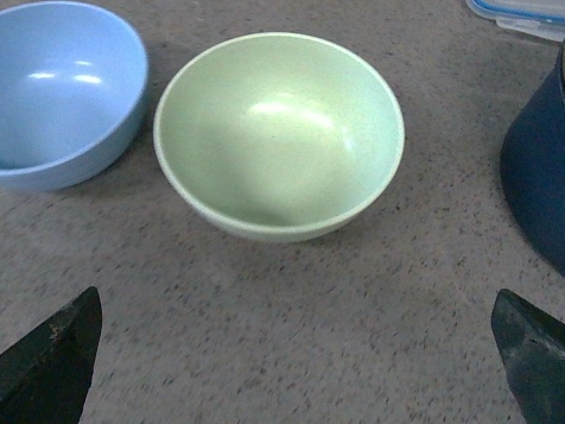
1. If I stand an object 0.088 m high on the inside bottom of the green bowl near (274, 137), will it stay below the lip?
No
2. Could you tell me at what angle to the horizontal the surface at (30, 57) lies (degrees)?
60
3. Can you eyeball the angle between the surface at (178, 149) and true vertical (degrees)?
26
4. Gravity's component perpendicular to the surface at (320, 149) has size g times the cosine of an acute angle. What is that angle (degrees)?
17
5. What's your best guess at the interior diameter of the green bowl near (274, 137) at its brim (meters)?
0.127
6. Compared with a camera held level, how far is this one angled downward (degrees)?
62
